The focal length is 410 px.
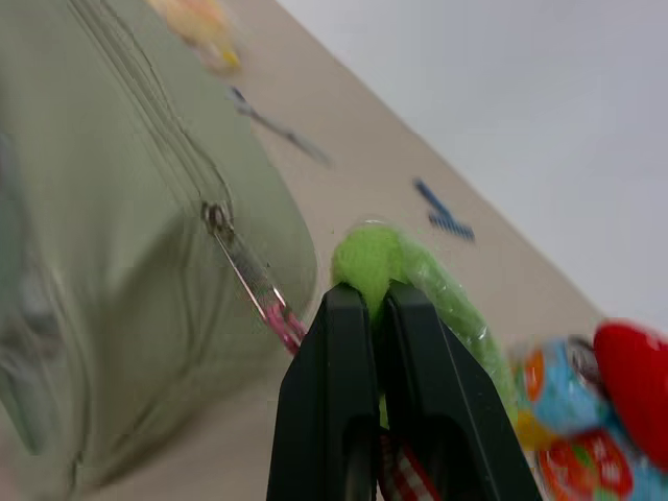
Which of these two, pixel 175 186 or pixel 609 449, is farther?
pixel 609 449

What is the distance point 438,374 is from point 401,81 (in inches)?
22.86

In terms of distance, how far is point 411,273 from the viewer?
10.1 cm

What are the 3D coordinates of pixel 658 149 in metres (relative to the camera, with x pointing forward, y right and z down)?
(0.451, 0.366, -0.111)

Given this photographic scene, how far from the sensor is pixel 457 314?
0.108 m

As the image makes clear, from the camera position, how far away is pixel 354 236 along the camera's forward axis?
0.315 feet

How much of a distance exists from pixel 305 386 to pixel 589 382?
10.53 inches

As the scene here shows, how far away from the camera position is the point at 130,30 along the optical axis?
0.130m

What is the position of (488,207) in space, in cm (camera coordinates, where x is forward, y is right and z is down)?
(58.4, 22.9, -6.1)

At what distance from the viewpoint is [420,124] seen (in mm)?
581

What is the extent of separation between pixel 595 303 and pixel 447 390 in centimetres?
57.8

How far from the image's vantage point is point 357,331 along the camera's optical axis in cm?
7.2

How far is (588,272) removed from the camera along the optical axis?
1.730 ft

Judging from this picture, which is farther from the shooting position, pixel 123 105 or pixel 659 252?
pixel 659 252

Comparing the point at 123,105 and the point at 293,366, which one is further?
the point at 123,105

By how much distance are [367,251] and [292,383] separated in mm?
37

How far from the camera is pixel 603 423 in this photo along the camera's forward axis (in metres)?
0.253

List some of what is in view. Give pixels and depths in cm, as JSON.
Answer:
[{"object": "keychain", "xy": [388, 264], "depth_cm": 9.4}]
